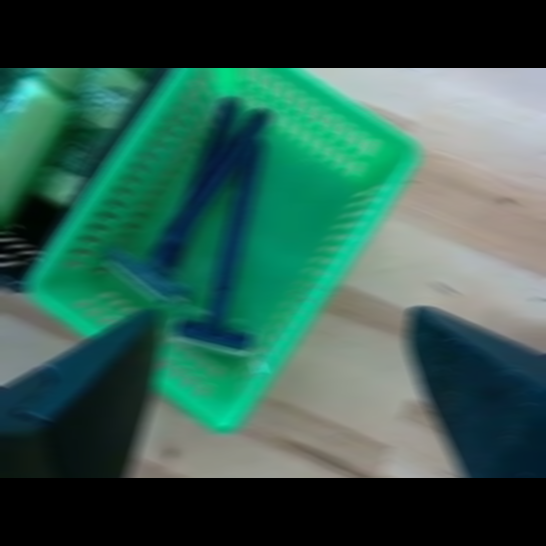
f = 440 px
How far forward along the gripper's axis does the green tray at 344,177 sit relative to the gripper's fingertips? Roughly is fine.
16 centimetres

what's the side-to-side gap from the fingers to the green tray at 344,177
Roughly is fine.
right 4 centimetres

